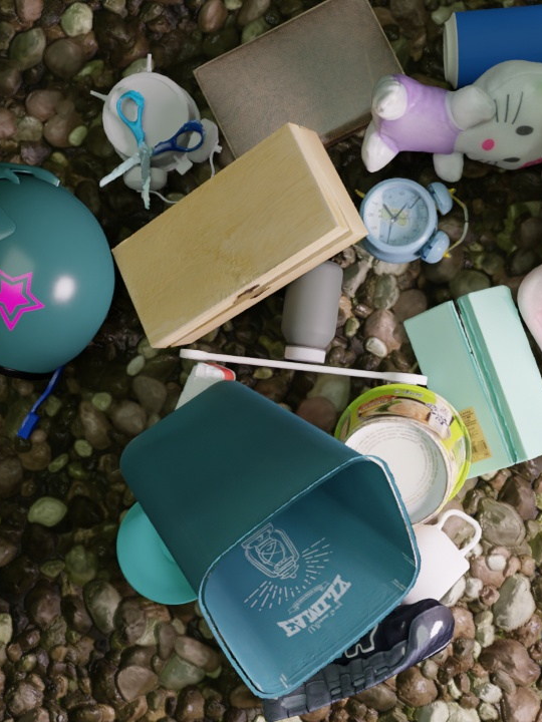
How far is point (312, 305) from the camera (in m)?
0.967
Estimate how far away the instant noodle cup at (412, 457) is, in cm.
94.4
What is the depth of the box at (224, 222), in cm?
95.5
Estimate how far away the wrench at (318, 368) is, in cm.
100.5
